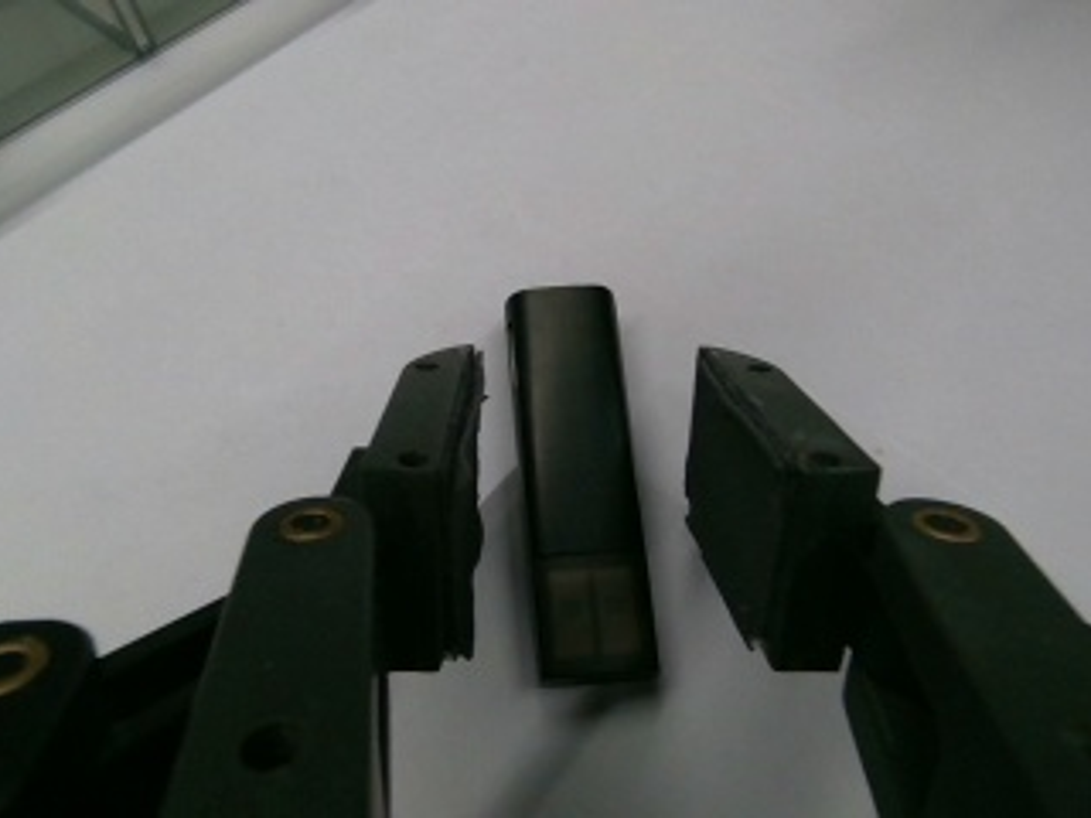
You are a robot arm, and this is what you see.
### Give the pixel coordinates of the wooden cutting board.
Not in this picture

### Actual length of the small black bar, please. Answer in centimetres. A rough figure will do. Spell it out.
Six centimetres

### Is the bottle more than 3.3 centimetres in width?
No bottle in view

